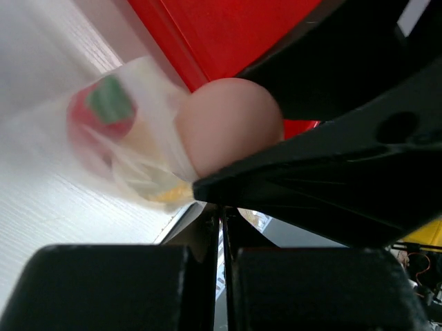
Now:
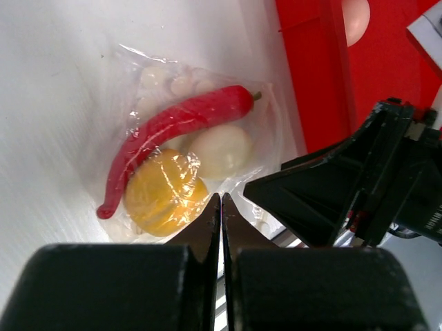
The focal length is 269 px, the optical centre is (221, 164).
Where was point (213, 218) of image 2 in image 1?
on the gripper
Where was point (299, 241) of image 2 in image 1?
hidden
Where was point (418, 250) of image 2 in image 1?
hidden
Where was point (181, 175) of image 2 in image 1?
moved
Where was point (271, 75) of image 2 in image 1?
[129, 43]
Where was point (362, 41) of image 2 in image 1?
out of view
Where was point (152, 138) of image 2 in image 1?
moved
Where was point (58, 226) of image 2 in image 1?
out of view
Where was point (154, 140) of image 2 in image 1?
moved
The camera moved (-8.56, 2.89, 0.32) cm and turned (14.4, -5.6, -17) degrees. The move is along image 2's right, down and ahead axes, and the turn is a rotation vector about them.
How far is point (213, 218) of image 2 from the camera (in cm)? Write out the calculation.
Same point in image 1: it moves with the camera, so can't triangulate
Depth by eye ≈ 10.6 cm
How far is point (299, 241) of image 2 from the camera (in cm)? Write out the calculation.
Same point in image 1: hidden, so can't triangulate
Depth by eye ≈ 34.8 cm
